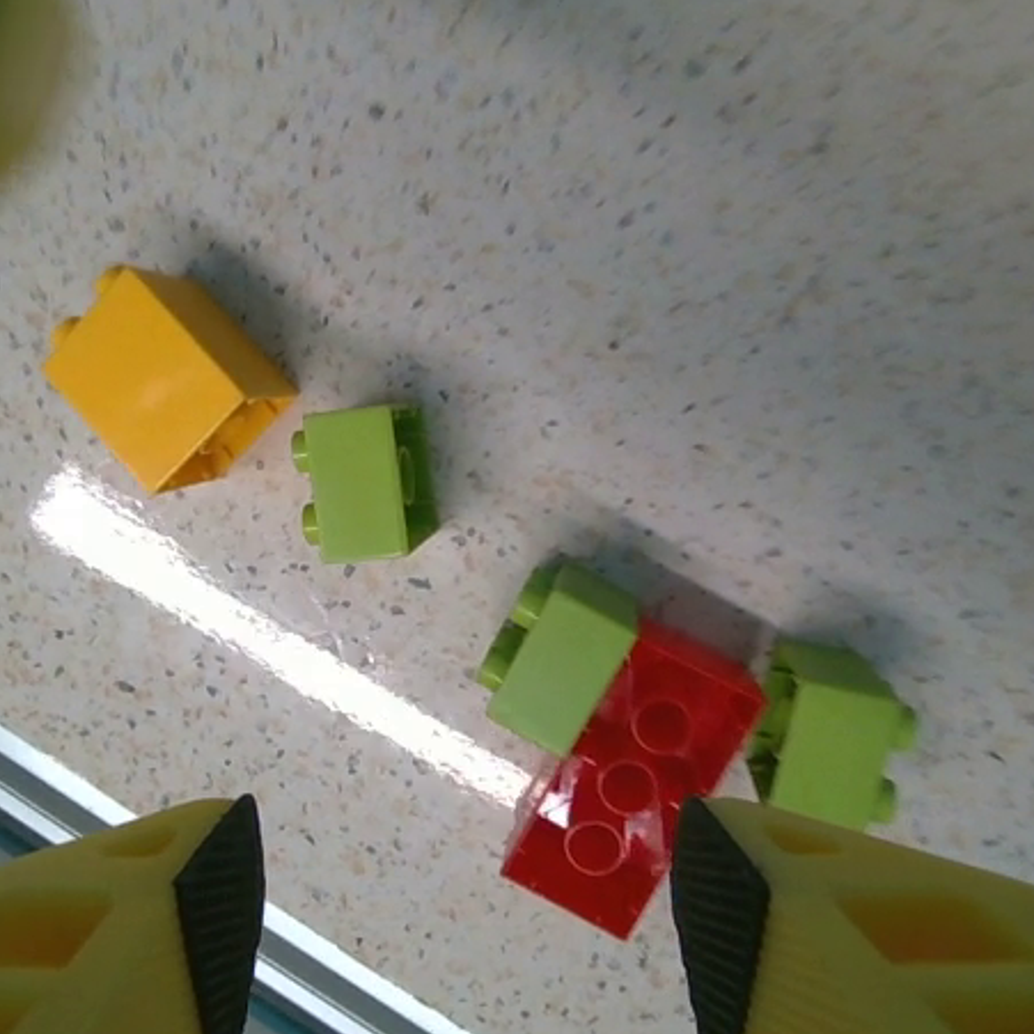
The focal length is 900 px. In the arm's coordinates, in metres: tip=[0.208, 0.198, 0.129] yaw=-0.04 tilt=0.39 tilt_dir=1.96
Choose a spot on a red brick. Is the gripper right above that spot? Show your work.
Red brick: at (633, 776)
Going straight down, the gripper lands at: (538, 631)
Gap right in the image ≈ 0.020 m
Gap up in the image ≈ -0.033 m
Image right, in the arm's axes = (cos(yaw), sin(yaw)) = (cos(-0.04), sin(-0.04)) = (0.999, -0.040)
Image up, in the arm's axes = (-sin(yaw), cos(yaw)) = (0.040, 0.999)
Move = gap right × image right + gap up × image up = 0.020 × (0.999, -0.040) + (-0.033) × (0.040, 0.999) = (0.019, -0.034) m
New position = tip + move = (0.208, 0.198) + (0.019, -0.034) = (0.227, 0.164) m
Distance to move = √(0.019² + (-0.034)²) = 0.039 m
Lined up (within 0.02 m)? 0.039 ≥ 0.02, so no
